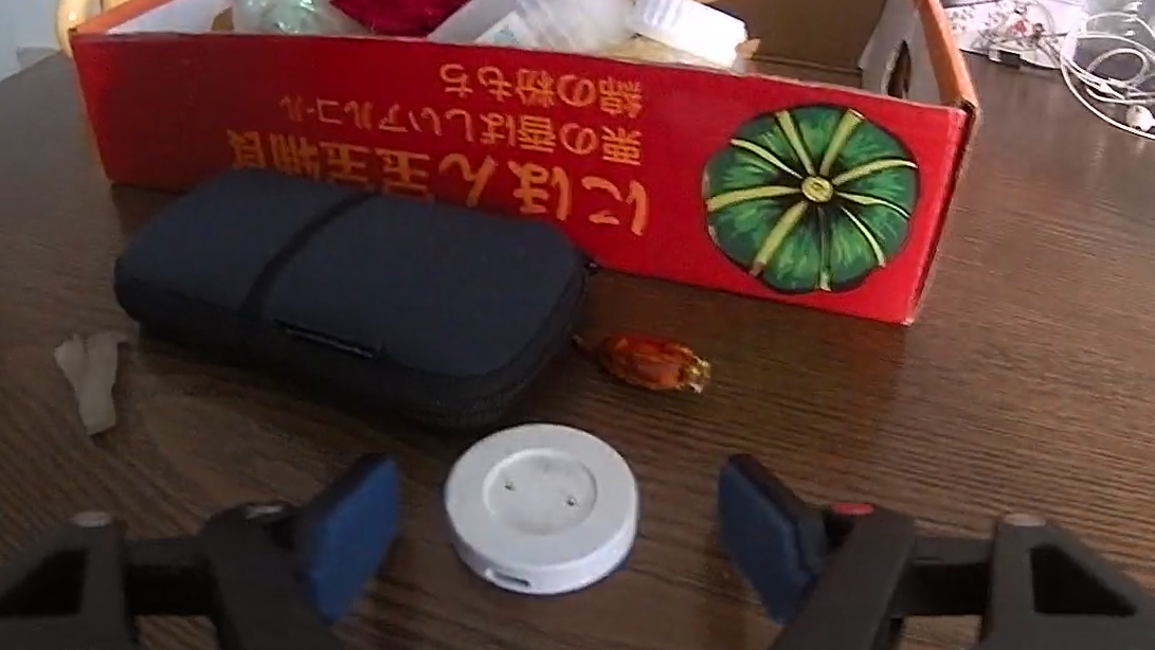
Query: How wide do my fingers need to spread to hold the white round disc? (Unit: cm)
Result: around 3.9 cm
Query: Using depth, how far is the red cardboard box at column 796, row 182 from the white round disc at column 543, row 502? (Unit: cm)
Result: around 10.8 cm
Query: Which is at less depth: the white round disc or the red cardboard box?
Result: the white round disc
